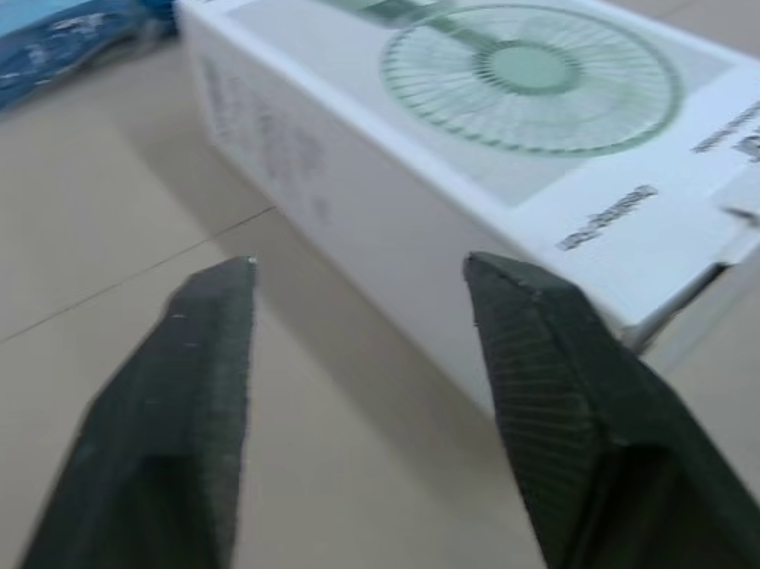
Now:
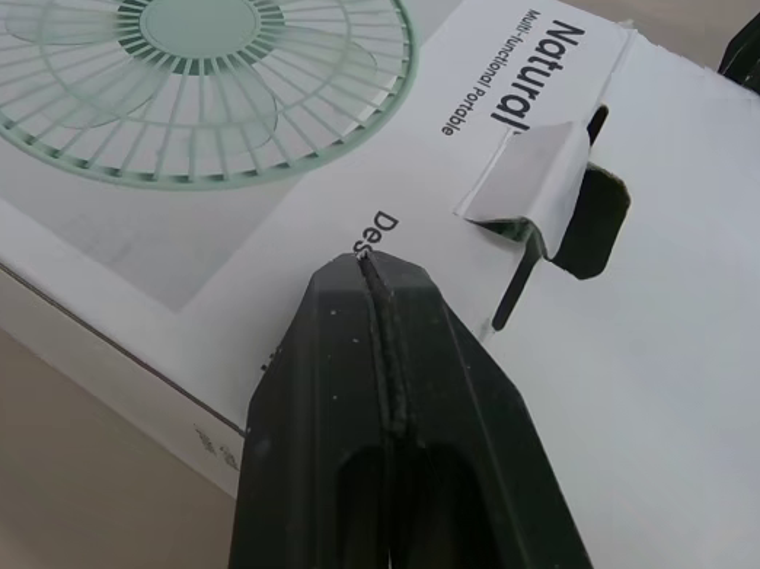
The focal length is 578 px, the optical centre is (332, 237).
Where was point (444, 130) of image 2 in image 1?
[695, 149]
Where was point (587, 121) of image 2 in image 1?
out of view
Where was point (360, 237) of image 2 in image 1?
[626, 198]
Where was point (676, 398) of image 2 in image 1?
out of view
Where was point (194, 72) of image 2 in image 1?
[522, 93]
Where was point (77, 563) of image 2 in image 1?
[367, 402]
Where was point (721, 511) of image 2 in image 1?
out of view
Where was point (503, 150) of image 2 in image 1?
[741, 168]
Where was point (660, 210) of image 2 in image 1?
out of view
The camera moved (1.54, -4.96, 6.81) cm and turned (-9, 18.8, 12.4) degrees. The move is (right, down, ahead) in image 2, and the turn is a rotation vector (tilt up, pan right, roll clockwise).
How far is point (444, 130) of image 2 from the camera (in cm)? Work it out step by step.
Match in image 1: (695, 149)
Lens distortion: small
With the camera's turn undone = (695, 149) rotated by (9, -18.8, -12.4) degrees = (446, 20)
Shift in y = 20 - 130 = -110 px
Pixels from centre = 20 - 237 = -217 px
Depth = (focal length * move down - pixels from centre * move ahead) / shift = (578 * (-4.96) - (-217) * 6.81) / (-110) = (-2866.88 - (-1477.77)) / (-110) = -1389.11 / (-110) = 12.6 cm
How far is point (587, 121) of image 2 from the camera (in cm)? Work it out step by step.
Match in image 1: out of view, so can't triangulate
Estimated depth ~ 13.2 cm
